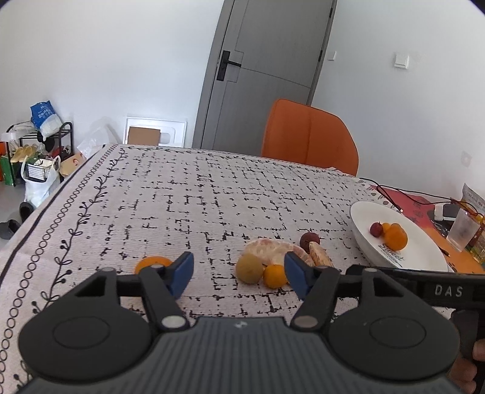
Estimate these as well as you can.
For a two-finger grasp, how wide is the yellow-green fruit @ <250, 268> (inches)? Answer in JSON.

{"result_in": 1.0}

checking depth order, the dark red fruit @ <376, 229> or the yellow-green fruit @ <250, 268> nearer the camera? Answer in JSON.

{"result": "yellow-green fruit"}

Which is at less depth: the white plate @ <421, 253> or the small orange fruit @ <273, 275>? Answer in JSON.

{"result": "small orange fruit"}

